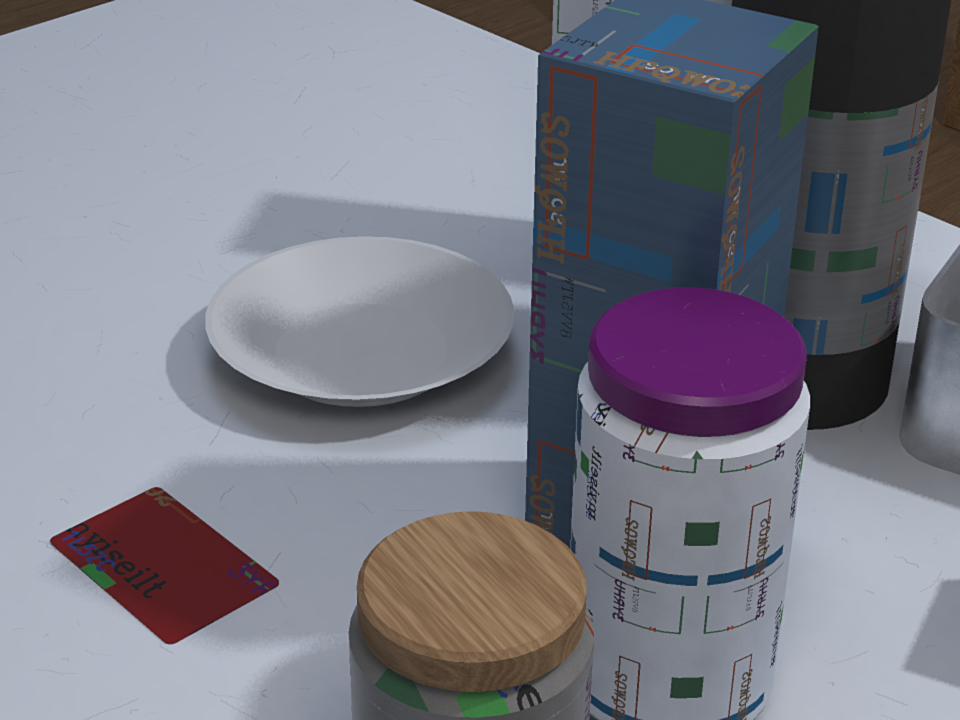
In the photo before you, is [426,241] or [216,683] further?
[426,241]

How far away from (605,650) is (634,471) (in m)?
0.081

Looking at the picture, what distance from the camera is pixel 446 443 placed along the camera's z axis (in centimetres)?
79.1

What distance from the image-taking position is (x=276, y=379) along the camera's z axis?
0.811m

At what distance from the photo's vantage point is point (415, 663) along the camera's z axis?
50.4 cm

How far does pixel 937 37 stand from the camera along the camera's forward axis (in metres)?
0.718

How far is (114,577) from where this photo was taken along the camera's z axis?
2.337ft

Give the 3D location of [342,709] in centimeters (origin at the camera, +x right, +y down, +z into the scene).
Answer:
(-5.0, 12.7, 65.3)

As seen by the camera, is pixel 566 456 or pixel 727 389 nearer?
pixel 727 389

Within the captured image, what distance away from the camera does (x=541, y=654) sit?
1.659 ft

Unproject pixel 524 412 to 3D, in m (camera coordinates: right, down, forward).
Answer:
(0.020, 0.024, 0.812)

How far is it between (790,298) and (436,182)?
0.288 m

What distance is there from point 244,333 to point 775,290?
0.276m

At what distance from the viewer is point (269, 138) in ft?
3.417

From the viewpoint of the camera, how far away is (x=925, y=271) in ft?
3.019

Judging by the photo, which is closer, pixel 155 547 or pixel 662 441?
pixel 662 441

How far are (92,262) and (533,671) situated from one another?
19.11 inches
